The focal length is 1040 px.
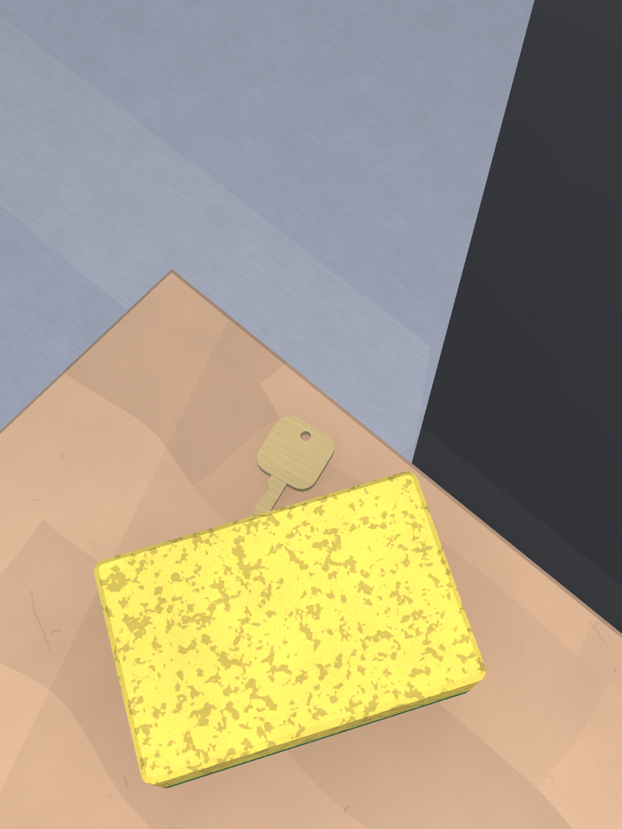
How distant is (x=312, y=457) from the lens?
1.297 feet

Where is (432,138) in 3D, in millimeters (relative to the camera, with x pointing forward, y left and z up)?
(1543, -179, 408)

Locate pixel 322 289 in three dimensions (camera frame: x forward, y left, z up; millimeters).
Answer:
(1451, -16, 174)

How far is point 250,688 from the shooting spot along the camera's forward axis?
1.091ft

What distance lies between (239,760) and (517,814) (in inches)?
3.80

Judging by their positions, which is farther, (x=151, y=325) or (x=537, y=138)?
(x=537, y=138)

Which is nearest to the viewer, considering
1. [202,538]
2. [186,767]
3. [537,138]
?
[186,767]

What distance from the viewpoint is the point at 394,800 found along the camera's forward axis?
0.354 m

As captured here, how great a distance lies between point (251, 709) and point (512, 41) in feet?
4.856

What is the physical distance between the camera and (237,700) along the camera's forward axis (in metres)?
0.331

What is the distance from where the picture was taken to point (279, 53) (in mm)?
1602

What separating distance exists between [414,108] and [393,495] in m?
1.308

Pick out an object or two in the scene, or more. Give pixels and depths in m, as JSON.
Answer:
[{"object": "key", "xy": [291, 459], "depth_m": 0.395}]

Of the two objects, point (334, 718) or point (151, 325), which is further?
point (151, 325)

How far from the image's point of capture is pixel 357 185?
151.3 centimetres

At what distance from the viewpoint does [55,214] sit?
1.497m

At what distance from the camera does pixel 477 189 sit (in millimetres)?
1510

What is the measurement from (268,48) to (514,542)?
84.9cm
